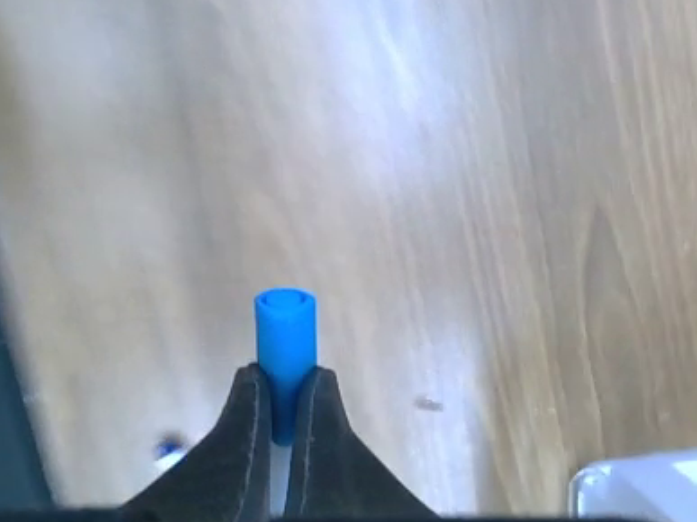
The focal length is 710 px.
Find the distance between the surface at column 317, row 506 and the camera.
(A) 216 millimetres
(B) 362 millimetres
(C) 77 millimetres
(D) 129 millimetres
(C) 77 millimetres
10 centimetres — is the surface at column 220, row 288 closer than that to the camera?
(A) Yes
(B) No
(B) No
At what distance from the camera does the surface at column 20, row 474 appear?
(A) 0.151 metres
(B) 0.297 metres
(B) 0.297 metres
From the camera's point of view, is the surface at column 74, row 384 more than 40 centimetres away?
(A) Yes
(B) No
(B) No
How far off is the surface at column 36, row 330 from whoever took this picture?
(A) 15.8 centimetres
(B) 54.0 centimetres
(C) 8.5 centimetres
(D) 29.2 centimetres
(D) 29.2 centimetres
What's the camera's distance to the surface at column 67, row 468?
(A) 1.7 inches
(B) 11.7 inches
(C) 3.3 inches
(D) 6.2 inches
(B) 11.7 inches
